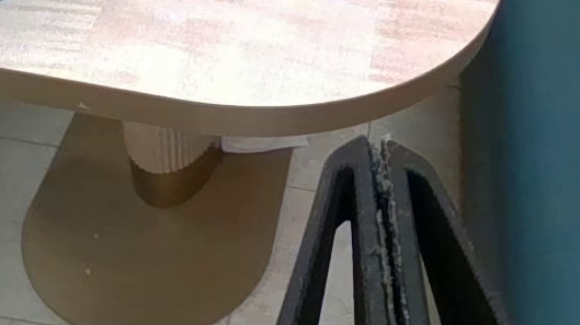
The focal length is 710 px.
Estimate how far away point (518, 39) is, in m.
0.822
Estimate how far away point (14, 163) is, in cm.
116.8
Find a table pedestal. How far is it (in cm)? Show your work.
Pixel: (154, 227)
Endpoints: (28, 214), (269, 256)
Size in pixels = √((269 − 28)² + (256 − 214)²) = 245 px
Real size ≈ 38.4 cm
Depth = focal length × real size / size in pixels = 710 × 38.4 / 245 = 111.3 cm
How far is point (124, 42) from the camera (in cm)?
32.7
